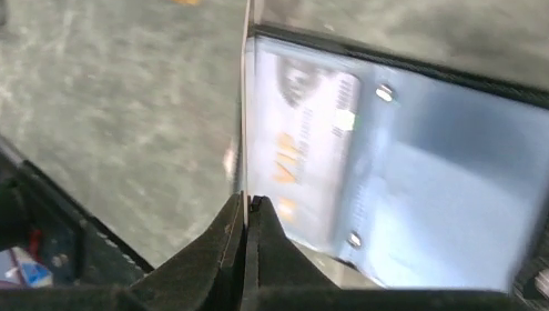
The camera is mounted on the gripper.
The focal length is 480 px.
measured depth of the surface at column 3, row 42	43.9 centimetres.
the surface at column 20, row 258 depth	52.2 centimetres.
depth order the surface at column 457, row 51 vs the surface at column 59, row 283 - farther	The surface at column 59, row 283.
